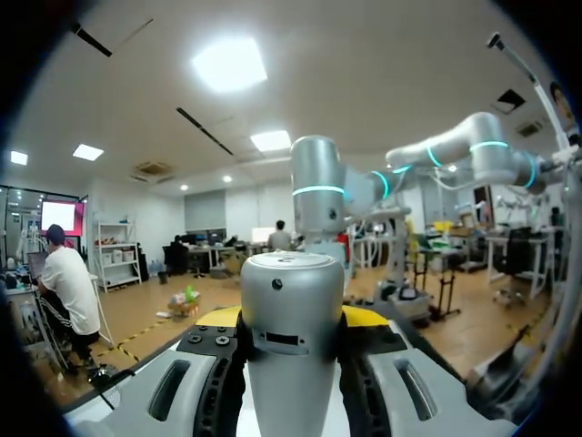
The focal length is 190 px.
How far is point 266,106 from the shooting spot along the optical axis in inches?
83.38

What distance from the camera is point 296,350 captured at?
0.069m

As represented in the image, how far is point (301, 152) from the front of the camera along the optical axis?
0.348 meters

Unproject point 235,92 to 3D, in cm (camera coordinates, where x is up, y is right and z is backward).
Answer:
(151.3, -69.1, -173.4)

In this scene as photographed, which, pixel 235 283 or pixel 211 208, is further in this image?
pixel 211 208

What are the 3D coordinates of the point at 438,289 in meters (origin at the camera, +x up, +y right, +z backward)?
(-0.957, 2.117, -2.162)

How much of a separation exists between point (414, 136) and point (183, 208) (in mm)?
6493

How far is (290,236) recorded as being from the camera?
408.1cm

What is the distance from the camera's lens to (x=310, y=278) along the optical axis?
0.073 metres

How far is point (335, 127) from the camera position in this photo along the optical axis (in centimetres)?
275.2

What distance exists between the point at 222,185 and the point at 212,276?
2.481 m

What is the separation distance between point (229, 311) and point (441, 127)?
149.91 inches

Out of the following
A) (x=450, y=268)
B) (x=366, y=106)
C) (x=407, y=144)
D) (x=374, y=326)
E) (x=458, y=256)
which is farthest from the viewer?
(x=407, y=144)

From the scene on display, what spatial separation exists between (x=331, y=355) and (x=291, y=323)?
30 mm

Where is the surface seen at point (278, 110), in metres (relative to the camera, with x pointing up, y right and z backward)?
(1.524, -0.228, -2.234)

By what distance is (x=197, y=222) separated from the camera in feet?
17.148

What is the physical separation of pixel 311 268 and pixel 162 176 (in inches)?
198.73

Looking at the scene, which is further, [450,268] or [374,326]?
[450,268]

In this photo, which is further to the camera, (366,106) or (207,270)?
(207,270)

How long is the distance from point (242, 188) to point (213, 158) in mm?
1765

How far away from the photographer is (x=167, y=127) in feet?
6.744

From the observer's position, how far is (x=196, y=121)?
6.971ft

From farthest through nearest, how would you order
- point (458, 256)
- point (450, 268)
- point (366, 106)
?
point (450, 268)
point (366, 106)
point (458, 256)
